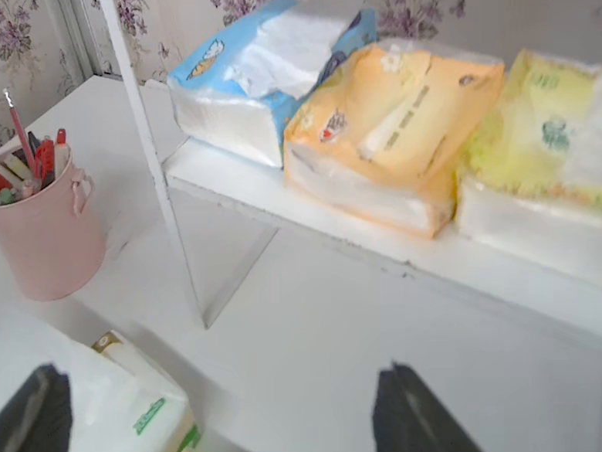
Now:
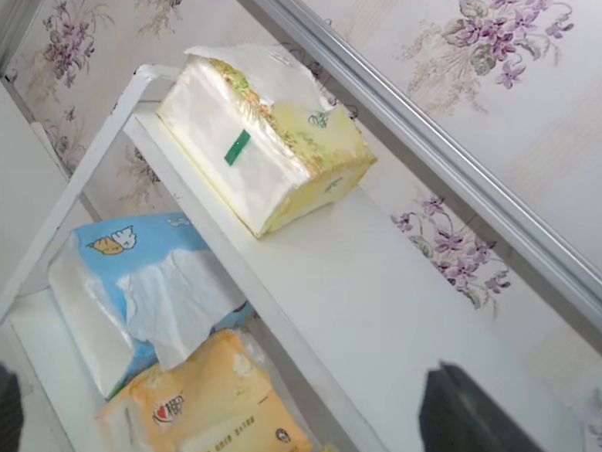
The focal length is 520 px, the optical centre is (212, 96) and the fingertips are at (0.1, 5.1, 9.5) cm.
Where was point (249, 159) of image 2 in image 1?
out of view
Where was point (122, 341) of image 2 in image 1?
[254, 110]
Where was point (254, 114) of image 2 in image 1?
out of view
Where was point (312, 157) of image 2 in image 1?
out of view
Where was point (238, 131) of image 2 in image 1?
out of view
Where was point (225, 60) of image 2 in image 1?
out of view
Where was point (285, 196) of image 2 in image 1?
out of view
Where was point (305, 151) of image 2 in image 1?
out of view
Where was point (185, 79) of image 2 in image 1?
out of view
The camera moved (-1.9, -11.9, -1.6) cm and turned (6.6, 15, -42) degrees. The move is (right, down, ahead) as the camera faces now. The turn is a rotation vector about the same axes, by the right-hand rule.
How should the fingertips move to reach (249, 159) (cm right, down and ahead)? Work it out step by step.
Match in image 1: out of view, so can't triangulate
Depth ≈ 26.7 cm
Right of the camera ≈ 1.9 cm
Down from the camera ≈ 3.0 cm
Offset = (right, down, depth) − fingertips = (1.9, 3.0, 26.7) − (0.1, 5.1, 9.5) = (1.8, -2.1, 17.2) cm
Would the fingertips close on that exact spot? no
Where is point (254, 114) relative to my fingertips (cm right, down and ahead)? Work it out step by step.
Match in image 1: out of view, so can't triangulate
Depth ≈ 26.8 cm
Right of the camera = (x − centre x) × depth / focal length = (254 − 212) × 26.8 / 520 = 2.2 cm
Down from the camera = (y − centre y) × depth / focal length = (114 − 96) × 26.8 / 520 = 0.9 cm
Offset = (right, down, depth) − fingertips = (2.2, 0.9, 26.8) − (0.1, 5.1, 9.5) = (2.1, -4.2, 17.3) cm
Would the fingertips close on that exact spot? no
